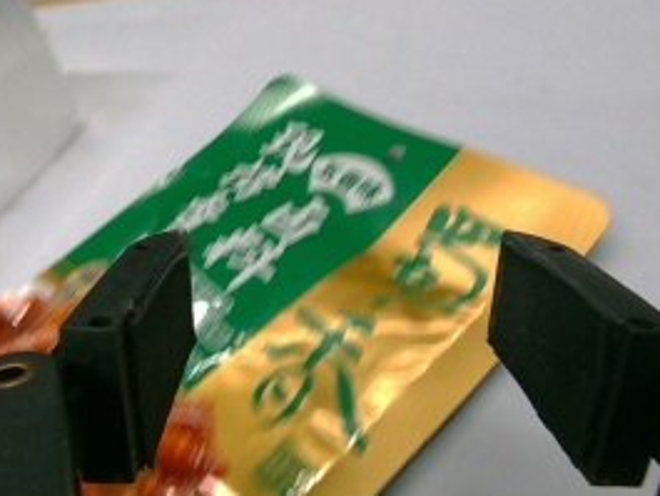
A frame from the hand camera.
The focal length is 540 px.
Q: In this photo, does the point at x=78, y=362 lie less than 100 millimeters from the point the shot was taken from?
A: yes
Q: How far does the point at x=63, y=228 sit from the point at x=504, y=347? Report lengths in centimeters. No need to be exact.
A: Around 21 centimeters, point to point.
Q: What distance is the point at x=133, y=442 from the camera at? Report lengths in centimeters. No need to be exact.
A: I'd say 7 centimeters.
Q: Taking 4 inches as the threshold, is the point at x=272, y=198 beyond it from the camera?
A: yes
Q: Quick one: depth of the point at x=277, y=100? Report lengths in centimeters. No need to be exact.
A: Somewhere near 26 centimeters.
